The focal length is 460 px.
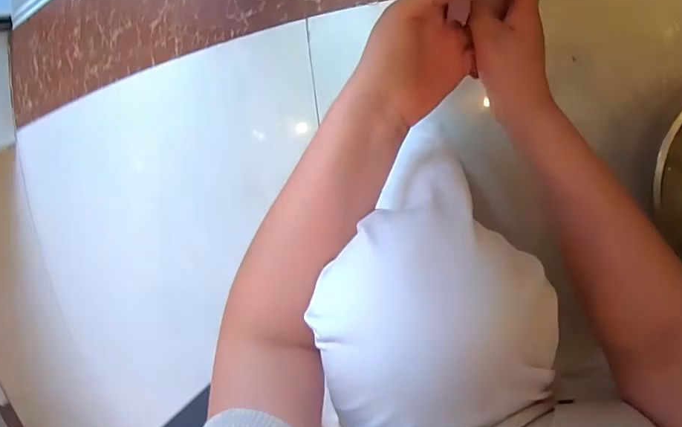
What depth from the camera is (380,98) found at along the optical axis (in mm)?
312

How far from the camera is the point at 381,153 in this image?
325 millimetres

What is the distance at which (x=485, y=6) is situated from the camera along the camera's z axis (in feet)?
1.070

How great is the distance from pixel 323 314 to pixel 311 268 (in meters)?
0.060

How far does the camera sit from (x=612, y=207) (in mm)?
284

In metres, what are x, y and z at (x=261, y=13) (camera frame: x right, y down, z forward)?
(-0.129, -0.280, 0.611)

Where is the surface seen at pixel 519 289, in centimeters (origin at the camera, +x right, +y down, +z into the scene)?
(9.1, 4.0, 22.1)

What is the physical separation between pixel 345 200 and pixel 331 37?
0.355 meters

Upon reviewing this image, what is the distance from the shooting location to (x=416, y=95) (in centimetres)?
31.9

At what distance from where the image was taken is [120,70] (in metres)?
0.719

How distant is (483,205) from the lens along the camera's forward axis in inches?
22.40

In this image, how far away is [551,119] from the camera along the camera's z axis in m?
0.310

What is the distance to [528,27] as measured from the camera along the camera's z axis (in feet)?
1.043

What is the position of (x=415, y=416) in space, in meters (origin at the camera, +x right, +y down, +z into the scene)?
(0.036, 0.111, 0.232)
